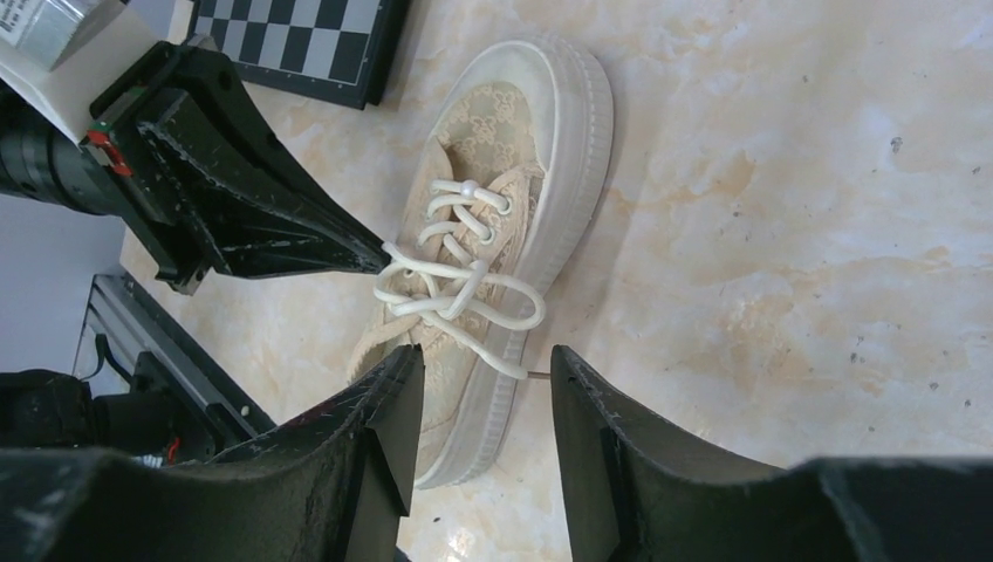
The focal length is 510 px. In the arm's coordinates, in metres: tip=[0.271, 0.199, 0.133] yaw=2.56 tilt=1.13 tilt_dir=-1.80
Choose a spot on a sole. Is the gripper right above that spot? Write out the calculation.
Sole: at (584, 111)
Going straight down, the gripper lands at: (631, 355)
Offset right in the image ≈ -0.004 m
Offset up in the image ≈ 0.112 m
Image right, in the arm's axes = (cos(yaw), sin(yaw)) = (cos(2.56), sin(2.56)) = (-0.836, 0.549)
Image up, in the arm's axes = (-sin(yaw), cos(yaw)) = (-0.549, -0.836)
Move = offset right · image right + offset up · image up = -0.004 · (-0.836, 0.549) + 0.112 · (-0.549, -0.836) = (-0.058, -0.096) m
Target = tip + move = (0.271, 0.199) + (-0.058, -0.096) = (0.213, 0.103) m
Length of the move = √((-0.058)² + (-0.096)²) = 0.112 m
Lined up (within 0.02 m)? 0.112 ≥ 0.02, so no
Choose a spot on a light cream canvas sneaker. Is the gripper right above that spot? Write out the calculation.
Light cream canvas sneaker: at (508, 182)
Going straight down, the gripper lands at: (631, 355)
Offset right in the image ≈ -0.036 m
Offset up in the image ≈ 0.080 m
Image right, in the arm's axes = (cos(yaw), sin(yaw)) = (cos(2.56), sin(2.56)) = (-0.836, 0.549)
Image up, in the arm's axes = (-sin(yaw), cos(yaw)) = (-0.549, -0.836)
Move = offset right · image right + offset up · image up = -0.036 · (-0.836, 0.549) + 0.080 · (-0.549, -0.836) = (-0.014, -0.087) m
Target = tip + move = (0.271, 0.199) + (-0.014, -0.087) = (0.257, 0.112) m
Length of the move = √((-0.014)² + (-0.087)²) = 0.088 m
Lined up (within 0.02 m)? 0.088 ≥ 0.02, so no
